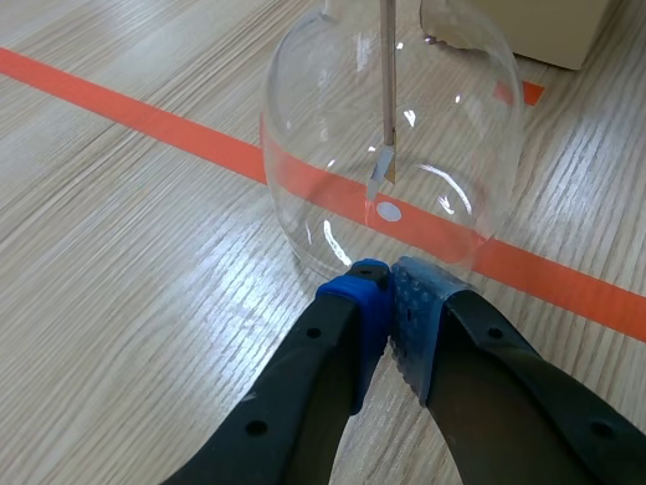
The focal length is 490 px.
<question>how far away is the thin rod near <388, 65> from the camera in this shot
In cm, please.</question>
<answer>13.3 cm from the camera.</answer>
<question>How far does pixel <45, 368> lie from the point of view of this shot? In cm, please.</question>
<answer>Maybe 19.3 cm.</answer>
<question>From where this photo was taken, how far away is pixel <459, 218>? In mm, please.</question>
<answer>Its depth is about 213 mm.</answer>
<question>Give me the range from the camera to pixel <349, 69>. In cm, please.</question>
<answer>Depth: 13.9 cm.</answer>
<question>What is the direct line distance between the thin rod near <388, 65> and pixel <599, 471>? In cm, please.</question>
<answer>I get 10.8 cm.</answer>
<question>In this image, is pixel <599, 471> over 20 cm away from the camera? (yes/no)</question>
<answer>no</answer>
